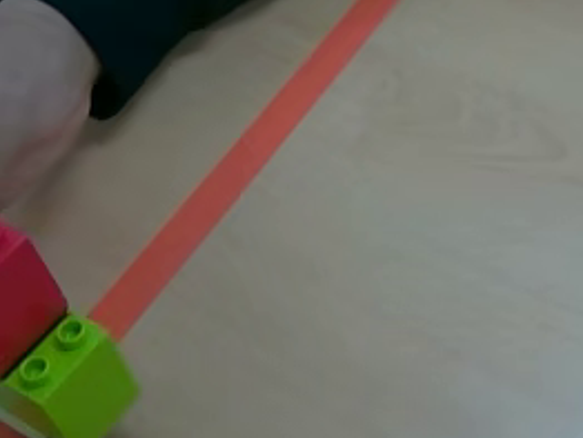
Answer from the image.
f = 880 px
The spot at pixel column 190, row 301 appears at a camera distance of 37 cm.
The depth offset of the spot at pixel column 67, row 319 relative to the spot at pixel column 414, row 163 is -11 cm.
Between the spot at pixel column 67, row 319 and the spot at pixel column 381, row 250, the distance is 14 cm.
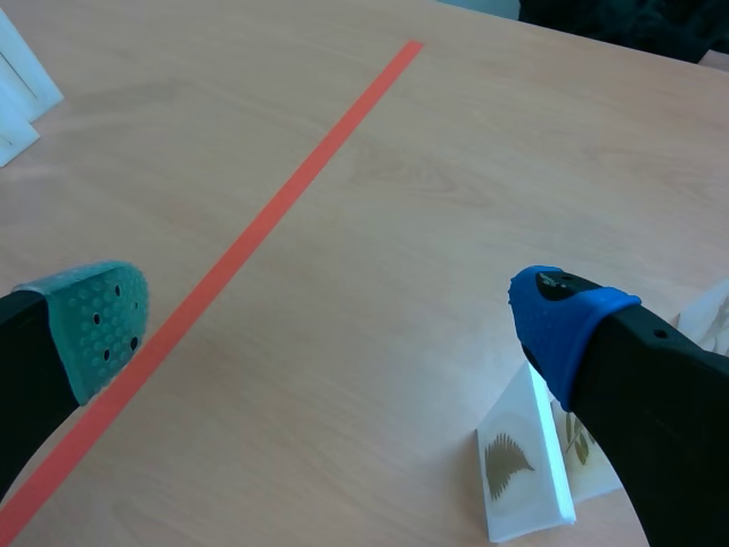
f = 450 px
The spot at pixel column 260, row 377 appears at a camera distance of 31 cm.
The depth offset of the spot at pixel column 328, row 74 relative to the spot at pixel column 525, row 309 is 39 cm.
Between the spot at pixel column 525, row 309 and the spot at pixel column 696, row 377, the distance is 5 cm.
